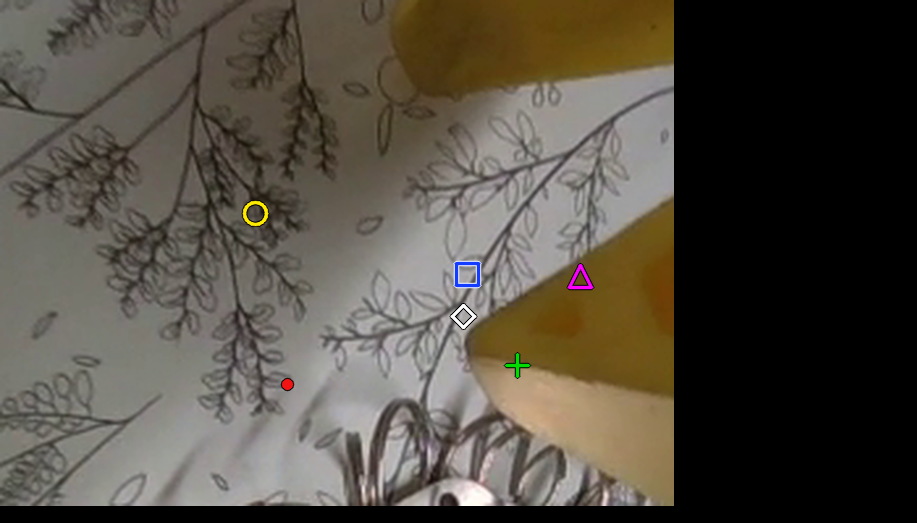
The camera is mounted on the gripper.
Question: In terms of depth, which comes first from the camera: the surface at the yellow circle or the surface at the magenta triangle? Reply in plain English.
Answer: That's the surface at the magenta triangle.

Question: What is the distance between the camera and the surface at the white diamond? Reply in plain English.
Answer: Approximately 7.2 inches.

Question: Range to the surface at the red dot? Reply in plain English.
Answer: About 6.5 inches from the camera.

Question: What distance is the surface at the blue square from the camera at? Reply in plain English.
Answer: The camera is 7.3 inches from the surface at the blue square.

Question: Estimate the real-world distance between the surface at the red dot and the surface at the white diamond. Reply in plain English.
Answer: They're about 1.5 inches apart.

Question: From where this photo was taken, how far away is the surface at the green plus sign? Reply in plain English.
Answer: The depth is 4.1 inches.

